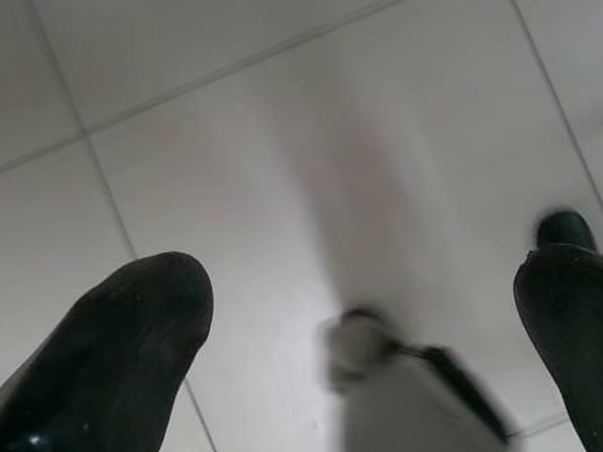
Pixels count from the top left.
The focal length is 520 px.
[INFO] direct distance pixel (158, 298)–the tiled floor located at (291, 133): 22 inches
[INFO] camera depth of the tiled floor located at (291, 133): 25 inches
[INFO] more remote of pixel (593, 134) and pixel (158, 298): pixel (593, 134)
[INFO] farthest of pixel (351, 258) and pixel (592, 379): pixel (351, 258)
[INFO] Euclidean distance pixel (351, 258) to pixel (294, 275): 3 inches
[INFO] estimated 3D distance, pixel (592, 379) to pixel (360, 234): 21 inches
